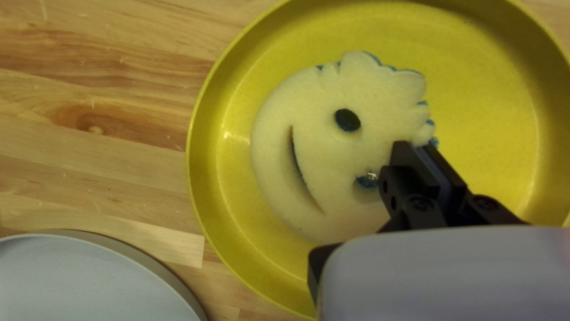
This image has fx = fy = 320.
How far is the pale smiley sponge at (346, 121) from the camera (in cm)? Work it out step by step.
Actual size ≈ 10.1 cm
Endpoints: (290, 226), (379, 61)
Size in pixels = √((379 − 290)² + (226 − 61)²) = 187 px
Distance = focal length × actual size ÷ size in pixels = 320 × 10.1 ÷ 187 = 17.3 cm
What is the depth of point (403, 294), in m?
0.066
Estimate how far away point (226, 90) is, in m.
0.209
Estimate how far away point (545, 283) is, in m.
0.066
